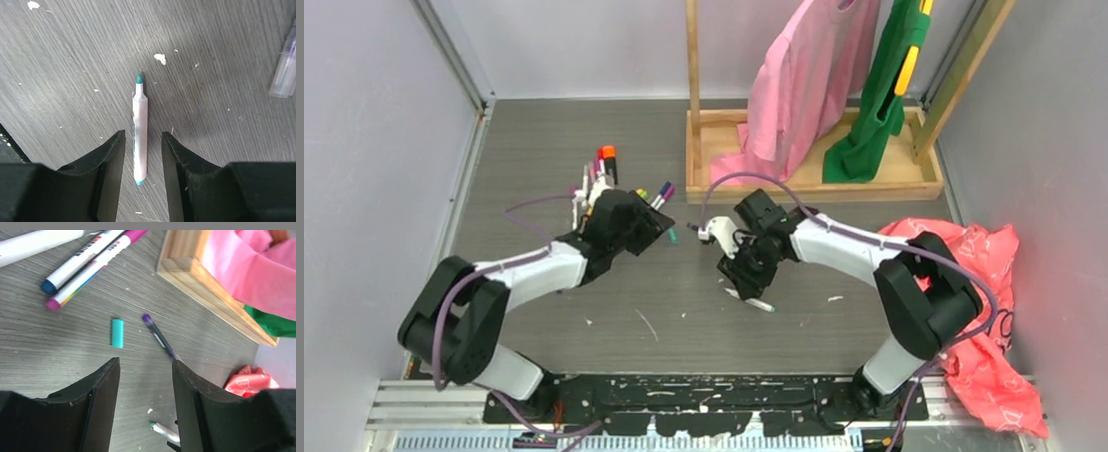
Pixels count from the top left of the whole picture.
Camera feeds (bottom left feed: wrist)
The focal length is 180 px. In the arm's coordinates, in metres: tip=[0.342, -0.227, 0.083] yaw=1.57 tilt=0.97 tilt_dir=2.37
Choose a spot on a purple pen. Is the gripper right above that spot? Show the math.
Purple pen: pixel (158, 336)
Going straight down, the gripper lands at: (102, 346)
Error right in the picture ≈ 0.080 m
Error up in the picture ≈ 0.001 m
Picture right, in the arm's axes = (cos(yaw), sin(yaw)) = (cos(1.57), sin(1.57)) = (0.001, 1.000)
Picture up, in the arm's axes = (-sin(yaw), cos(yaw)) = (-1.000, 0.001)
Move = error right × picture right + error up × picture up = 0.080 × (0.001, 1.000) + 0.001 × (-1.000, 0.001) = (-0.001, 0.080) m
Target = tip + move = (0.342, -0.227) + (-0.001, 0.080) = (0.341, -0.147) m
Length of the move = √((-0.001)² + 0.080²) = 0.080 m
Lined up (within 0.02 m)? 0.080 ≥ 0.02, so no
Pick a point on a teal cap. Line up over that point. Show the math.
Teal cap: pixel (117, 332)
Going straight down, the gripper lands at: (102, 346)
Error right in the picture ≈ 0.013 m
Error up in the picture ≈ 0.015 m
Picture right, in the arm's axes = (cos(yaw), sin(yaw)) = (cos(1.57), sin(1.57)) = (0.001, 1.000)
Picture up, in the arm's axes = (-sin(yaw), cos(yaw)) = (-1.000, 0.001)
Move = error right × picture right + error up × picture up = 0.013 × (0.001, 1.000) + 0.015 × (-1.000, 0.001) = (-0.015, 0.013) m
Target = tip + move = (0.342, -0.227) + (-0.015, 0.013) = (0.327, -0.214) m
Length of the move = √((-0.015)² + 0.013²) = 0.01985 m
Lined up before moving (within 0.02 m)? 0.01985 < 0.02, so yes
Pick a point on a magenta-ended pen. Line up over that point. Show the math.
Magenta-ended pen: pixel (88, 277)
Going straight down, the gripper lands at: (102, 346)
Error right in the picture ≈ -0.018 m
Error up in the picture ≈ 0.068 m
Picture right, in the arm's axes = (cos(yaw), sin(yaw)) = (cos(1.57), sin(1.57)) = (0.001, 1.000)
Picture up, in the arm's axes = (-sin(yaw), cos(yaw)) = (-1.000, 0.001)
Move = error right × picture right + error up × picture up = -0.018 × (0.001, 1.000) + 0.068 × (-1.000, 0.001) = (-0.068, -0.018) m
Target = tip + move = (0.342, -0.227) + (-0.068, -0.018) = (0.274, -0.245) m
Length of the move = √((-0.068)² + (-0.018)²) = 0.070 m
Lined up before moving (within 0.02 m)? 0.070 ≥ 0.02, so no
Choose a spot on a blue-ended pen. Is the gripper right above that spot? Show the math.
Blue-ended pen: pixel (78, 262)
Going straight down, the gripper lands at: (102, 346)
Error right in the picture ≈ -0.026 m
Error up in the picture ≈ 0.079 m
Picture right, in the arm's axes = (cos(yaw), sin(yaw)) = (cos(1.57), sin(1.57)) = (0.001, 1.000)
Picture up, in the arm's axes = (-sin(yaw), cos(yaw)) = (-1.000, 0.001)
Move = error right × picture right + error up × picture up = -0.026 × (0.001, 1.000) + 0.079 × (-1.000, 0.001) = (-0.079, -0.026) m
Target = tip + move = (0.342, -0.227) + (-0.079, -0.026) = (0.263, -0.253) m
Length of the move = √((-0.079)² + (-0.026)²) = 0.083 m
Lined up (within 0.02 m)? 0.083 ≥ 0.02, so no
